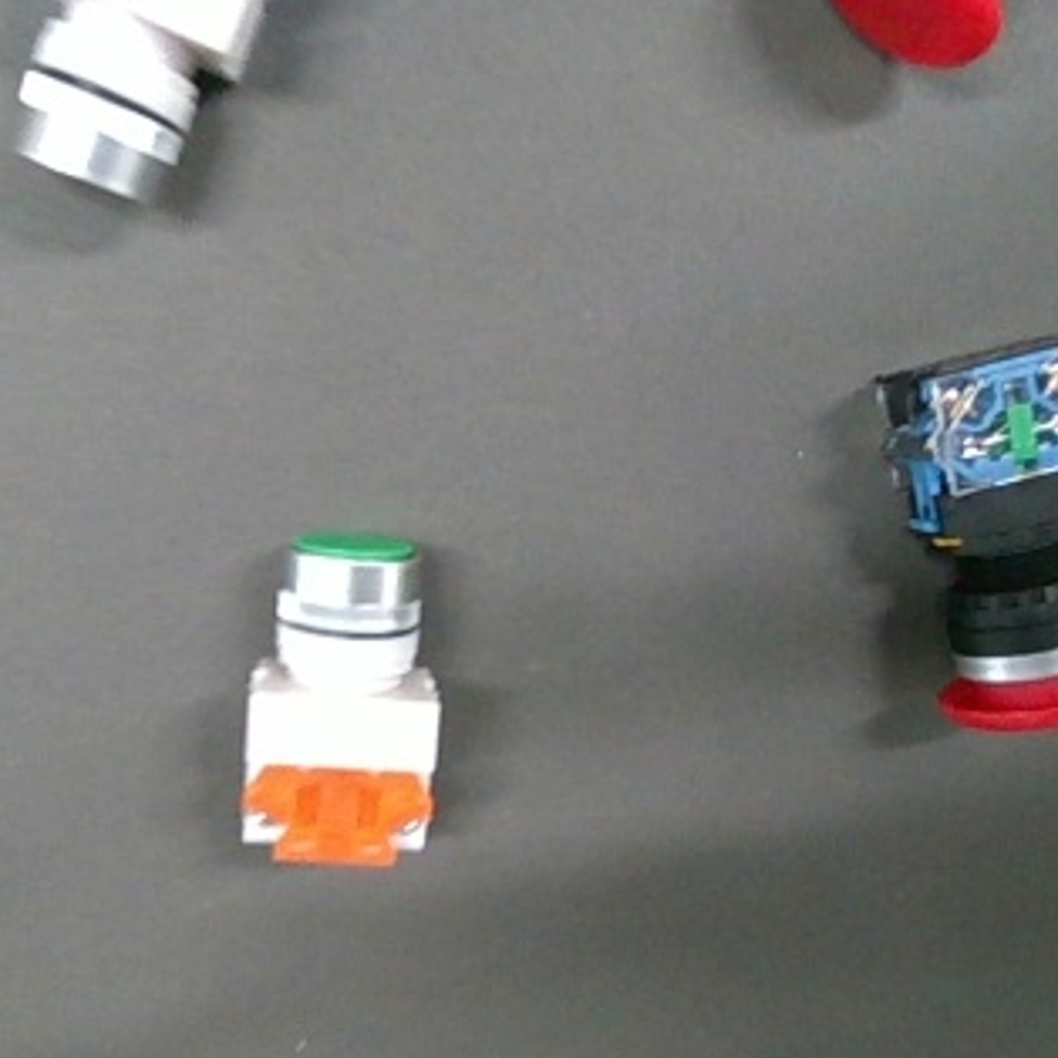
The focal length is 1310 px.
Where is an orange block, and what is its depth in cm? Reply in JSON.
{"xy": [338, 813], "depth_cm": 25.7}
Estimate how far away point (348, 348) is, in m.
0.26
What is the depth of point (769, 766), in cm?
29.3
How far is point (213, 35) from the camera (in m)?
0.22
